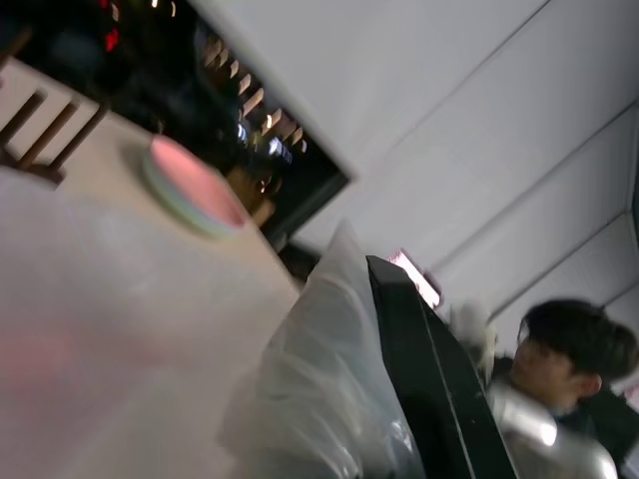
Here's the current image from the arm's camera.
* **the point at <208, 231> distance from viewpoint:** 569 mm
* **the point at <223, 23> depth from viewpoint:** 803 mm
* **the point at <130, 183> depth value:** 511 mm
